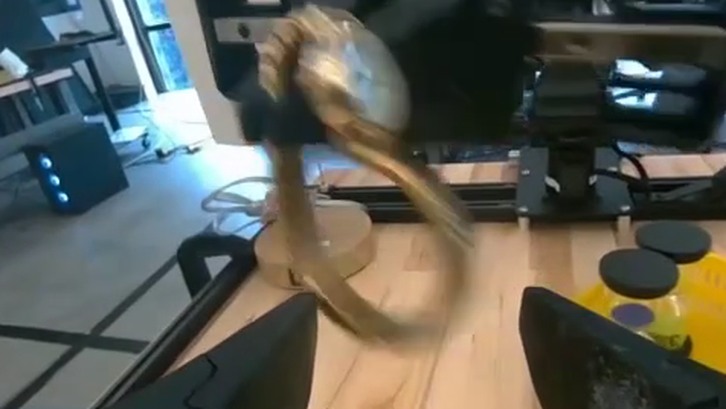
Question: What depth does the camera see the spot at 295,77 at? Tell me briefly.
Answer: 4.0 inches.

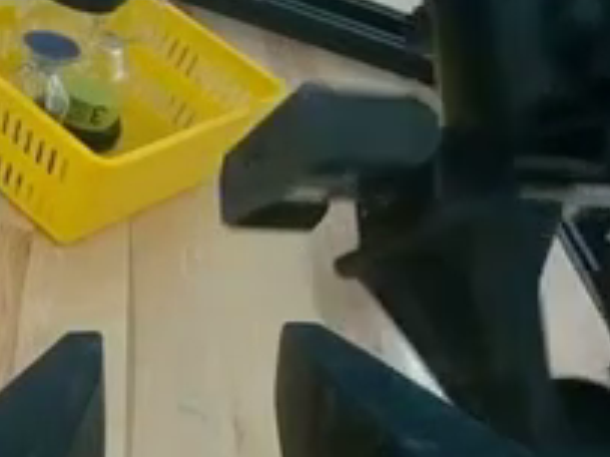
Question: What depth does the camera see the spot at 575,284 at? Tell me briefly.
Answer: 23.4 inches.

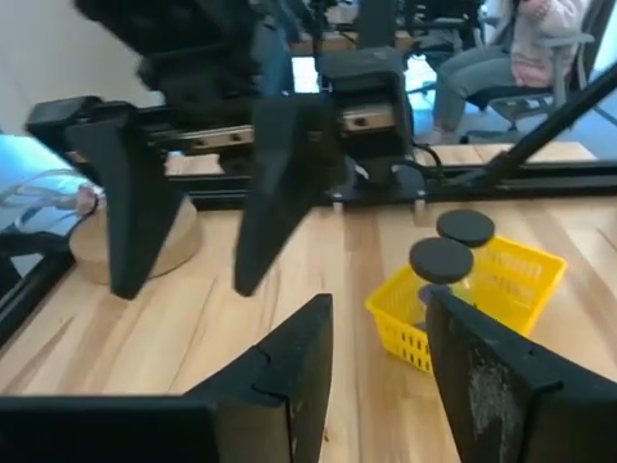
Question: What depth does the camera see the spot at 63,355 at? Tell me briefly.
Answer: 15.3 inches.

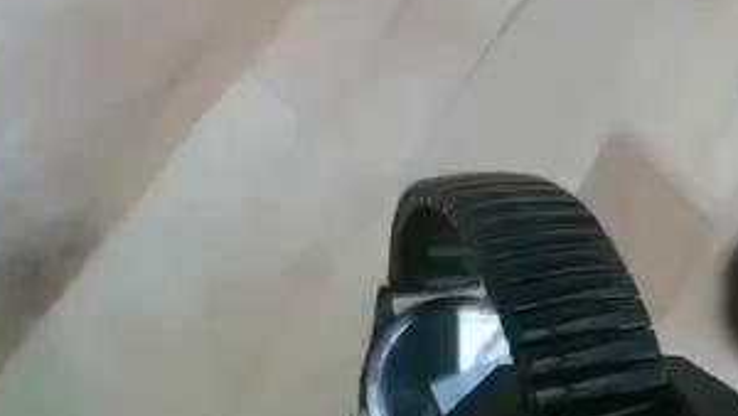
Question: What depth does the camera see the spot at 217,365 at? Tell me briefly.
Answer: 7.3 inches.

